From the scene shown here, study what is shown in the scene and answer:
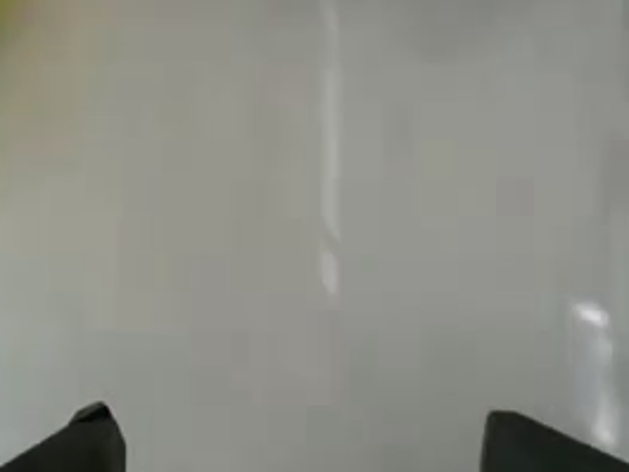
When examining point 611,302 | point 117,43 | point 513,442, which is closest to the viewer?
point 513,442

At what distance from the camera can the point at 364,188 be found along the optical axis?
254 millimetres

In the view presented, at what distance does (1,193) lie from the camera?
0.949 feet

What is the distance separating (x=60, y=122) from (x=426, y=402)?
171 mm

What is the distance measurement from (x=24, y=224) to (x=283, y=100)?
0.353 ft

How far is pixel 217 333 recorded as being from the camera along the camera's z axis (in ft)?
0.831

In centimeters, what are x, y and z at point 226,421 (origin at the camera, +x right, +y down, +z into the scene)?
(-2.9, 6.0, 24.4)

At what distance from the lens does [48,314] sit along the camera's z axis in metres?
0.271

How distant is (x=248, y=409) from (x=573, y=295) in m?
0.104

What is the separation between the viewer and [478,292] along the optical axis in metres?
0.236

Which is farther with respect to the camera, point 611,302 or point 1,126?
point 1,126

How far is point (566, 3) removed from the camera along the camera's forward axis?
25.4 cm

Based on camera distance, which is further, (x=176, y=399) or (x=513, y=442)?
(x=176, y=399)

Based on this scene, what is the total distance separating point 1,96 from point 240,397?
0.520ft

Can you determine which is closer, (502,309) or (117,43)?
(502,309)

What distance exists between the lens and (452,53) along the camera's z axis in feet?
0.848

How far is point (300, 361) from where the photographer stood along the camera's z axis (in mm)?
244

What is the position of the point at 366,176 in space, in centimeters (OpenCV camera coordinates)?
(1.6, -1.9, 25.5)

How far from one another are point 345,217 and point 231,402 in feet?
0.231

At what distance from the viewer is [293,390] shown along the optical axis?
242 millimetres

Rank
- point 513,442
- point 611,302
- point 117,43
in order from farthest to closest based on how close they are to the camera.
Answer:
point 117,43 → point 611,302 → point 513,442

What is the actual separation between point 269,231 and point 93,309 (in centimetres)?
6.9

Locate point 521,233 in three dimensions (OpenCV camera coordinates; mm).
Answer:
(61, 0, 238)
